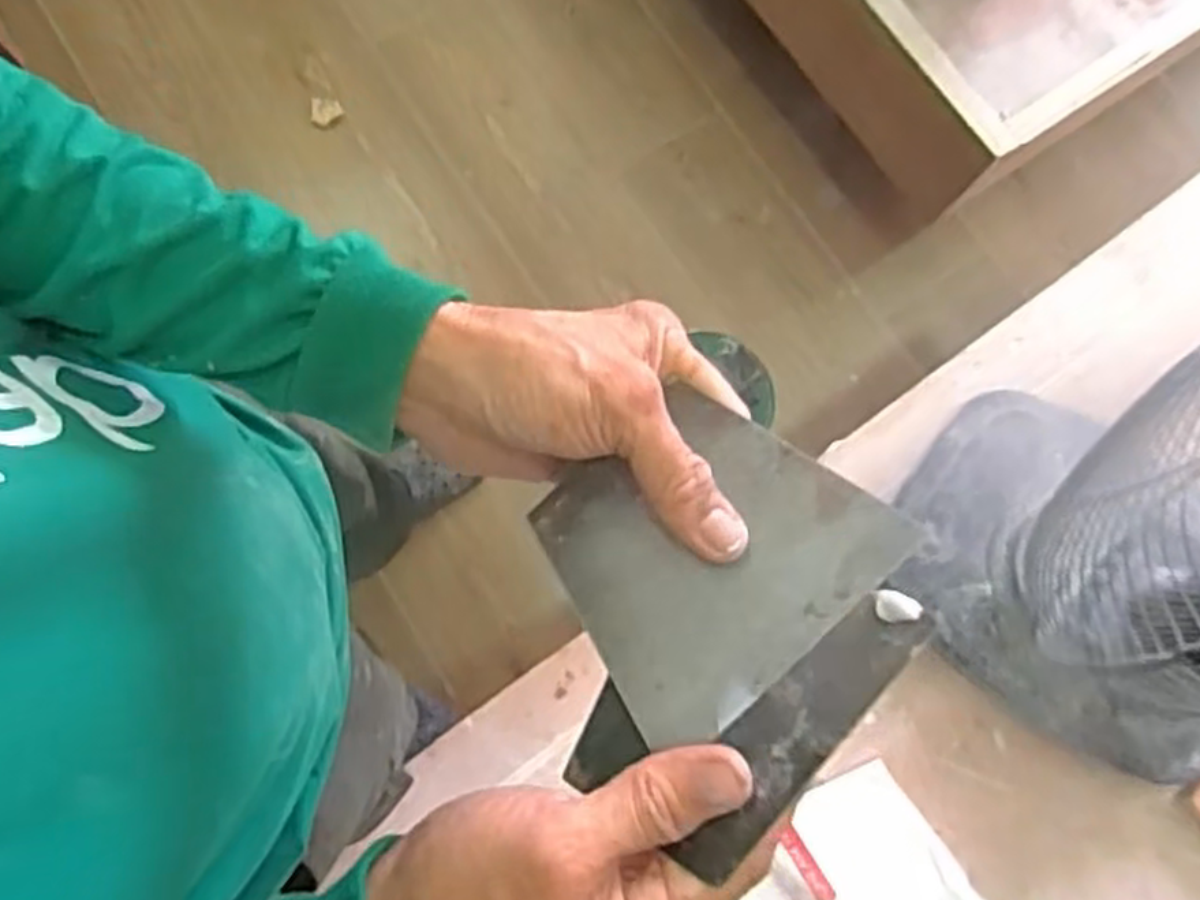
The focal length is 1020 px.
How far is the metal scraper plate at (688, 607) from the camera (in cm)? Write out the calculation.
Endpoints: (643, 741), (897, 512)
Actual span ≈ 11.5 cm
Span in the image = √((897 − 643)² + (741 − 512)²) = 342 px
Depth = focal length × actual span ÷ span in the image = 1020 × 11.5 ÷ 342 = 34.3 cm
